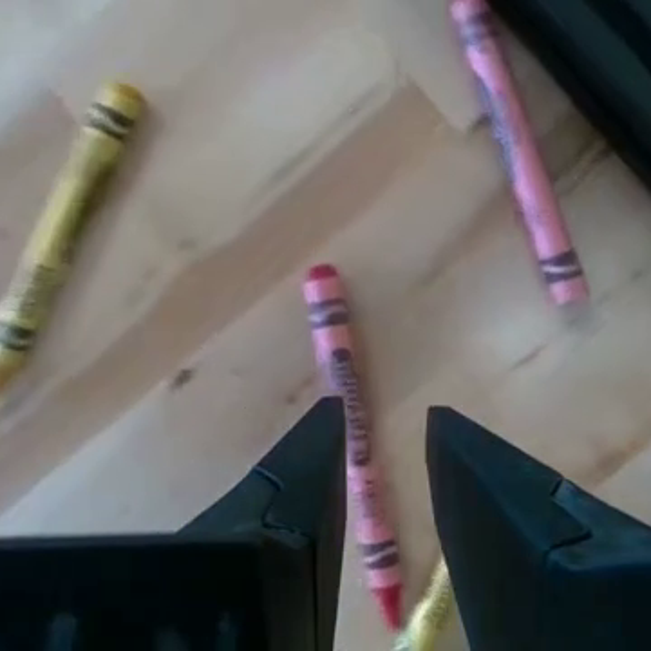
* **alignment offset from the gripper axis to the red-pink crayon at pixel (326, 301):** left: 15 mm, up: 10 mm
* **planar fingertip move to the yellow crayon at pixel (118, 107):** left: 69 mm, up: 56 mm
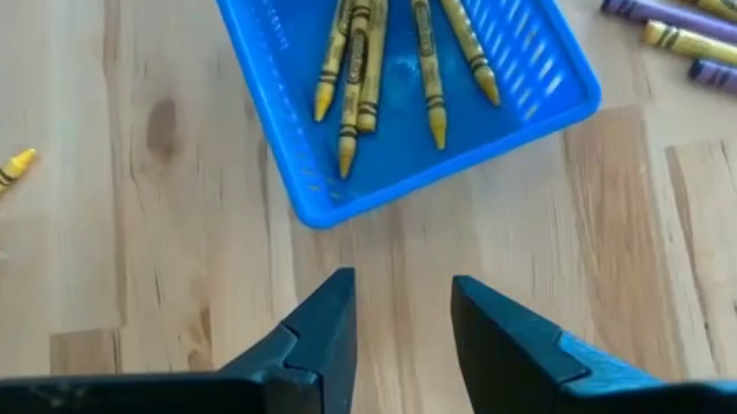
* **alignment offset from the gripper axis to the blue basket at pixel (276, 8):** left: 61 mm, up: 74 mm
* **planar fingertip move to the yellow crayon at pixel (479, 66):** right: 39 mm, up: 47 mm
